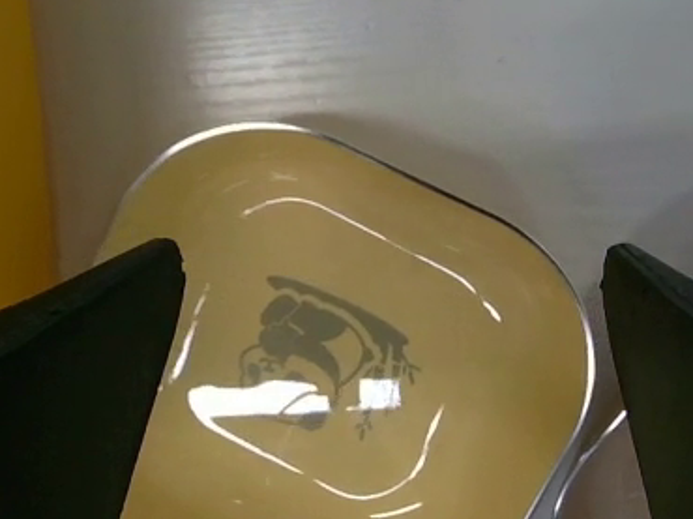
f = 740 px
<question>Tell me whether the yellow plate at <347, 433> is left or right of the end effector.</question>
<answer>left</answer>
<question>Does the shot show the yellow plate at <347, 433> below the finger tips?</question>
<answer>yes</answer>
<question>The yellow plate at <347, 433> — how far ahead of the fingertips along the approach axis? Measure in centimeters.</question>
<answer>roughly 0.7 centimeters</answer>
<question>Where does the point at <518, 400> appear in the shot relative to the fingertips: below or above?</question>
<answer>below</answer>
